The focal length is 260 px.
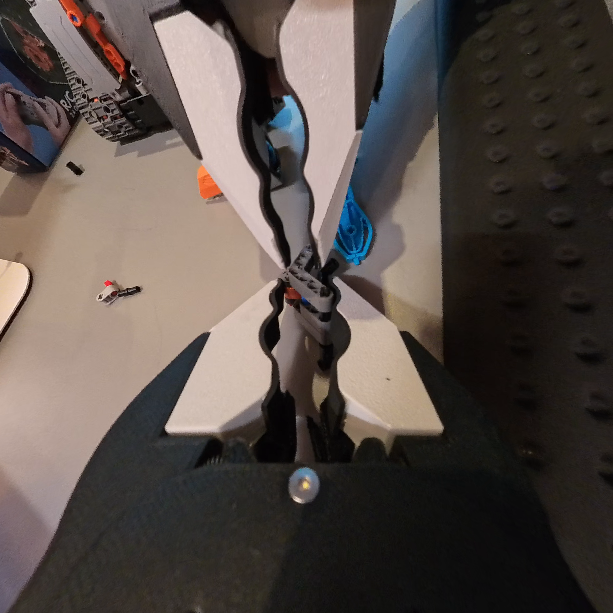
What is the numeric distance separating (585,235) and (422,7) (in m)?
0.268

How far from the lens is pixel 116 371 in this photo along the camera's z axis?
0.180m

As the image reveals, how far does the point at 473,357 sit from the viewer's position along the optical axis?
0.120 m

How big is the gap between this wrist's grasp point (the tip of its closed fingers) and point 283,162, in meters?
0.121

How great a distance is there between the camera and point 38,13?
181 millimetres

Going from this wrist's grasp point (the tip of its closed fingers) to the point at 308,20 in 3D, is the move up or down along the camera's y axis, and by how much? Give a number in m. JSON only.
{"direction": "up", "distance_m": 0.075}

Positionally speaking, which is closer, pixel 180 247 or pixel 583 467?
pixel 583 467

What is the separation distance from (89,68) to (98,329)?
0.207 metres

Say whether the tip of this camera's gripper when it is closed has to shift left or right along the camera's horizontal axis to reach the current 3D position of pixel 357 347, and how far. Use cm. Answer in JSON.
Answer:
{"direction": "right", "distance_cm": 1.7}

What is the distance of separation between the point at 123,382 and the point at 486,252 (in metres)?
0.236

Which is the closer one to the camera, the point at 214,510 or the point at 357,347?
the point at 214,510

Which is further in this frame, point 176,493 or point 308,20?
point 308,20

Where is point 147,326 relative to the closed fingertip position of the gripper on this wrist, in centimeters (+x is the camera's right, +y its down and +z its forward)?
(-11.6, 3.0, 3.6)

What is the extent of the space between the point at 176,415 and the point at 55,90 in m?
0.433

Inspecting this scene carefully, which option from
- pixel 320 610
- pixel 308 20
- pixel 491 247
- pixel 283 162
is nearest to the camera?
pixel 320 610

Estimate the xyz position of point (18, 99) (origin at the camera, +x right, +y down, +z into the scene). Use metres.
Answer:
(-0.293, -0.211, 0.262)

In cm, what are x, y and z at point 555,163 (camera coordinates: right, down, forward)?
(13.2, -7.6, 13.7)

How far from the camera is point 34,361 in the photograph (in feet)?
0.657

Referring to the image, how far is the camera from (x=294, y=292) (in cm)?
13.7

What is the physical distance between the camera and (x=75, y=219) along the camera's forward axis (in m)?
0.249

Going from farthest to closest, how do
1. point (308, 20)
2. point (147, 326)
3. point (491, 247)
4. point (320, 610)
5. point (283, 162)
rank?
point (283, 162), point (147, 326), point (491, 247), point (308, 20), point (320, 610)

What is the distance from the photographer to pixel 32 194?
0.924ft

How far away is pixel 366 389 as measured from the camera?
2.85 inches

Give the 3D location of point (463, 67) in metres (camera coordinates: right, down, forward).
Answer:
(0.107, -0.164, 0.176)

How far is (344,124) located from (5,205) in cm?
40.2

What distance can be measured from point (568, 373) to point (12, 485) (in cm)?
32.0

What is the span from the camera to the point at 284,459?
13.7 centimetres
